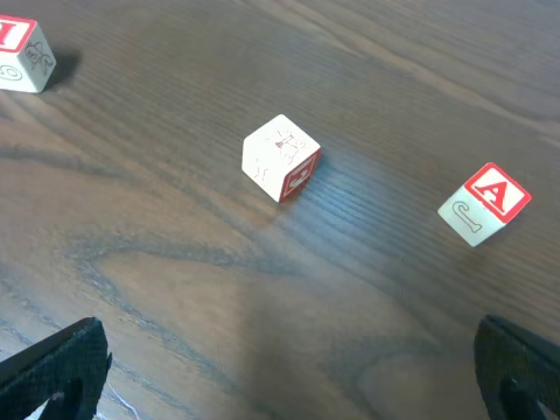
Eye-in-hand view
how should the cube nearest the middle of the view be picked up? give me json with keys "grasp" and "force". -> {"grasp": "line the fingers up with two opposite side faces and close evenly", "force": "gentle but firm"}
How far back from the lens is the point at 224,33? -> about 28.1 cm
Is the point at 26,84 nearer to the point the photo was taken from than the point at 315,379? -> no
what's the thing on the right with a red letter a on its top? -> it's a small white toy block with letters and pictures printed on it.
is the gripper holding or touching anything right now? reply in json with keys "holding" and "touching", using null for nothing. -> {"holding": null, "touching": null}
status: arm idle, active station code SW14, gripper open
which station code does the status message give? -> it's SW14
